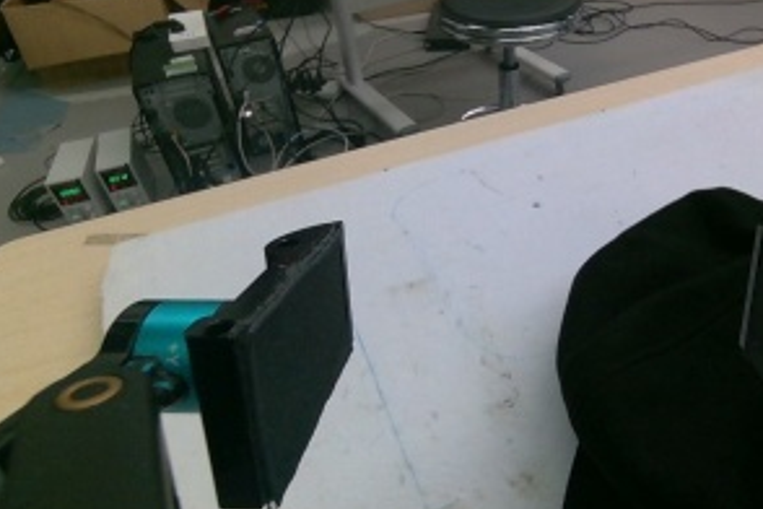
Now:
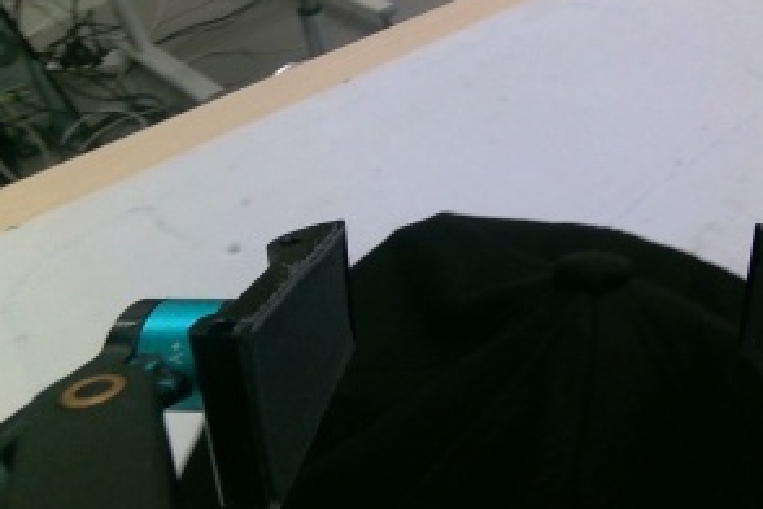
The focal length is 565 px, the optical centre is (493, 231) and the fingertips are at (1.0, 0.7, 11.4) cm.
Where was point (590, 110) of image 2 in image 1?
out of view
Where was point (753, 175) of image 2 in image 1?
out of view
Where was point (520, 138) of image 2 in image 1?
[744, 168]
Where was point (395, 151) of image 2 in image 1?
[646, 163]
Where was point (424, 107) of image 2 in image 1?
[665, 138]
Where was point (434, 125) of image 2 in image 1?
[675, 150]
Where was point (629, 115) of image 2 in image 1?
out of view
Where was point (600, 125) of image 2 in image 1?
out of view
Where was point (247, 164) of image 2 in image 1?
[535, 157]
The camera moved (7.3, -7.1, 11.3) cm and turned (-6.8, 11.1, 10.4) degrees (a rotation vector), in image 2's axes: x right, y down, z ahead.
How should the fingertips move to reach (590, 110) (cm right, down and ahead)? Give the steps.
Same point in image 1: out of view, so can't triangulate
Estimated depth ≈ 34.3 cm
Right of the camera = (x − centre x) × depth / focal length = (590 − 493) × 34.3 / 565 = 5.9 cm
Down from the camera = (y − centre y) × depth / focal length = (110 − 231) × 34.3 / 565 = -7.3 cm
Offset = (right, down, depth) − fingertips = (5.9, -7.3, 34.3) − (1.0, 0.7, 11.4) = (4.9, -8.0, 22.9) cm
Between the fingers? no
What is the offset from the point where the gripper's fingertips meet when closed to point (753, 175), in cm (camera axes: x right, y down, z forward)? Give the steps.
Same point in image 1: out of view, so can't triangulate
Estimated depth ≈ 29.9 cm
Right of the camera = (x − centre x) × depth / focal length = (753 − 493) × 29.9 / 565 = 13.8 cm
Down from the camera = (y − centre y) × depth / focal length = (175 − 231) × 29.9 / 565 = -3.0 cm
Offset = (right, down, depth) − fingertips = (13.8, -3.0, 29.9) − (1.0, 0.7, 11.4) = (12.8, -3.7, 18.5) cm
Between the fingers? no
